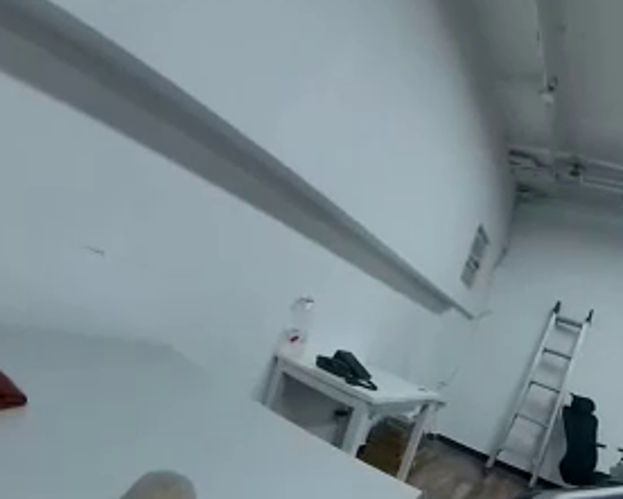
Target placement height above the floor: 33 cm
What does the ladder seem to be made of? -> It seems to be made of metal, probably aluminium.
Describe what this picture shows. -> A tilted view of a white-walled room shows a small table with a dark bag-like item and a clear bottle on it, a ladder leaning on the far wall, and a dark chair beside it.
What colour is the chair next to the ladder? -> Black
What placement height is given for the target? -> 33 cm
Say whether the point at x=423, y=215 sits closer to the lens than the ladder at pixel x=545, y=387 does. -> yes
